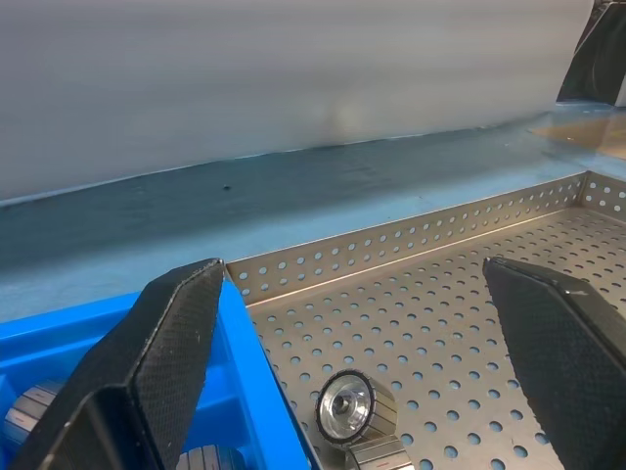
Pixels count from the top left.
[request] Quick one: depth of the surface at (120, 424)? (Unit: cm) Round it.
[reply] 6 centimeters
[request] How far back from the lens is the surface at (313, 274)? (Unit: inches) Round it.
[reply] 13 inches
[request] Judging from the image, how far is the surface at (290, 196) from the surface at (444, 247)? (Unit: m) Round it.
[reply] 0.20 meters
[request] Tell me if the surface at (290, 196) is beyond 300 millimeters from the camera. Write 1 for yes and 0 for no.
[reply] 1
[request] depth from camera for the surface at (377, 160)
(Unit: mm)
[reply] 592 millimeters
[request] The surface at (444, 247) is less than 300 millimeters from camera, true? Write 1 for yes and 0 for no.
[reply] 0
